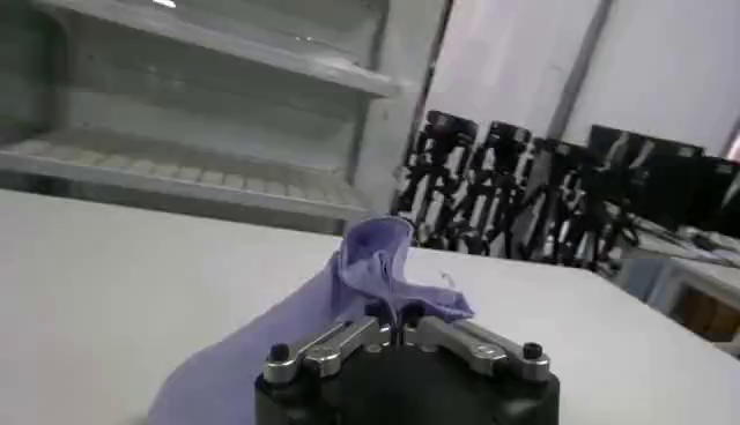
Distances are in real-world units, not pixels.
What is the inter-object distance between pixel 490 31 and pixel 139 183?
4.927 feet

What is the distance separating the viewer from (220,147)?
129.6 cm

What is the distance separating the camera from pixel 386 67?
4.475 ft

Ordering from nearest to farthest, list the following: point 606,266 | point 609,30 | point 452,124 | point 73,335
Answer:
point 73,335 → point 452,124 → point 606,266 → point 609,30

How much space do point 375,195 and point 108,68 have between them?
95.7cm

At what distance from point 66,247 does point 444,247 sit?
3.475 ft

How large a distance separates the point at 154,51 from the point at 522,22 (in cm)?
148.5

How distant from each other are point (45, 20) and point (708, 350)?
165.6 cm

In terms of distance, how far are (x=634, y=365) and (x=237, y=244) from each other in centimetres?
59.4

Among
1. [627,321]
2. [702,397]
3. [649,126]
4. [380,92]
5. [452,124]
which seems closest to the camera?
[702,397]

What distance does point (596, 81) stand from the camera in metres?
1.925

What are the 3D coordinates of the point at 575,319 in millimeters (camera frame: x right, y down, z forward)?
(337, 168, 626)

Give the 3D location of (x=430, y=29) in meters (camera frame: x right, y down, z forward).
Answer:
(0.148, -0.468, 0.946)

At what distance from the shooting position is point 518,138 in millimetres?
1370

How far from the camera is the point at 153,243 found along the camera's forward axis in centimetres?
50.9

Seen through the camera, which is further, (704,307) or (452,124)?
(704,307)

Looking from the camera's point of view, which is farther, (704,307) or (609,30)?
(609,30)

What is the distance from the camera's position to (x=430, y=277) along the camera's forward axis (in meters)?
0.632

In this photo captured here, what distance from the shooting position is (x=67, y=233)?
475 millimetres

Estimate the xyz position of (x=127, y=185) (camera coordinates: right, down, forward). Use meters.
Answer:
(-0.593, -0.078, 0.924)

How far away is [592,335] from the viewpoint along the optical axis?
1.925ft

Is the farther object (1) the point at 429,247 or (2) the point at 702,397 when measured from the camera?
(1) the point at 429,247

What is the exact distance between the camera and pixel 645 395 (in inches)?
18.37
